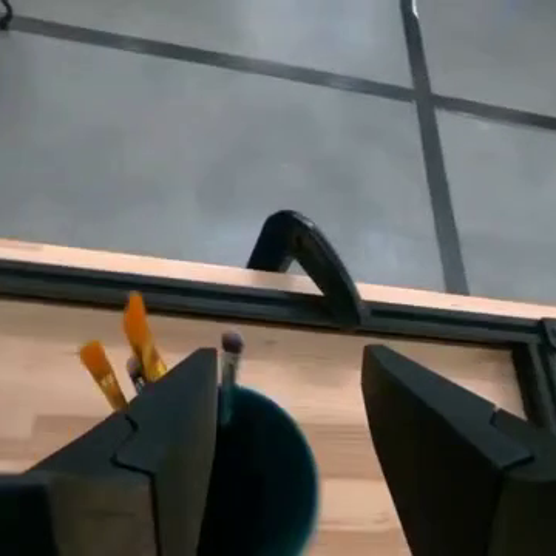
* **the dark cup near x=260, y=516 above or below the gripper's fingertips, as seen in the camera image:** below
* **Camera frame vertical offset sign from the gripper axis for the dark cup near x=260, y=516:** down
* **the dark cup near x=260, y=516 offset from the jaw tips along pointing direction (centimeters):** 7
